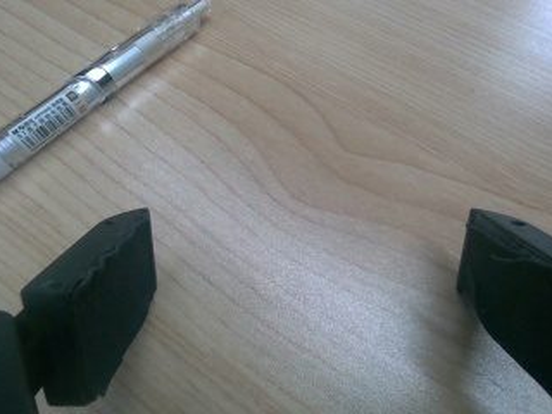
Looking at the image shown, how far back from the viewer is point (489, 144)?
12.4 centimetres

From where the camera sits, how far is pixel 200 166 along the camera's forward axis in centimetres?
12.0

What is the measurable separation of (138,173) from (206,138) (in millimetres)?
24

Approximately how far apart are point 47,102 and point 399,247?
0.12 meters

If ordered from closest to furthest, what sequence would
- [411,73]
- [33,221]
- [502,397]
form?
[502,397] → [33,221] → [411,73]

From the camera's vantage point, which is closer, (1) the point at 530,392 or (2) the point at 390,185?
(1) the point at 530,392

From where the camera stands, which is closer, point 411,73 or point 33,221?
point 33,221

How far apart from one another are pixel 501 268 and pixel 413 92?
81 millimetres

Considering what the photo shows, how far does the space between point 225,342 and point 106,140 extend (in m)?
0.08

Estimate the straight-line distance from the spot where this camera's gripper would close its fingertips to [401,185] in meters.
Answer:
0.03

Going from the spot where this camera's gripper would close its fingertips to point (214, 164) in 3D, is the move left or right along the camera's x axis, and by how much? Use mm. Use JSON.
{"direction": "left", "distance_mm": 28}

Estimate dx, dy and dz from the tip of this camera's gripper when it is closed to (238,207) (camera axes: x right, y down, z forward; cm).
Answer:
(-1.9, -0.6, 0.1)

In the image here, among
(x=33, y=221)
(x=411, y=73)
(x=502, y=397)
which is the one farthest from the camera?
(x=411, y=73)

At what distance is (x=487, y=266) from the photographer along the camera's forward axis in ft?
0.26

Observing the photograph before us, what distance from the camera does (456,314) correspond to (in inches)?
3.86

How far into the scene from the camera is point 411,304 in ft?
0.33

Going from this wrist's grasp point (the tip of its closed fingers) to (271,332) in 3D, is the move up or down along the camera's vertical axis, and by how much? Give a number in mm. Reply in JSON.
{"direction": "down", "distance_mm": 26}

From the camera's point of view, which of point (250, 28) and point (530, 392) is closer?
point (530, 392)

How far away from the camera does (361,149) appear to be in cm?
12.3

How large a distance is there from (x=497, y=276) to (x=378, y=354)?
35 millimetres

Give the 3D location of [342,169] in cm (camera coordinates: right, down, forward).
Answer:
(2.1, -1.2, 11.9)

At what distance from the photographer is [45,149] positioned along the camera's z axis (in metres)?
0.12

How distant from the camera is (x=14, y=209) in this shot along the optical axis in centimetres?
11.3

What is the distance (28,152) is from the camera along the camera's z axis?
11.7 cm

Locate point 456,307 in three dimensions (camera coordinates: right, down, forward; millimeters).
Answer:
(48, 27, 99)

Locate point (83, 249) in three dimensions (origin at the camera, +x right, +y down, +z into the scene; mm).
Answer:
(-36, 8, 70)

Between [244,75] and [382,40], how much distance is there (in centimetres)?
5.7
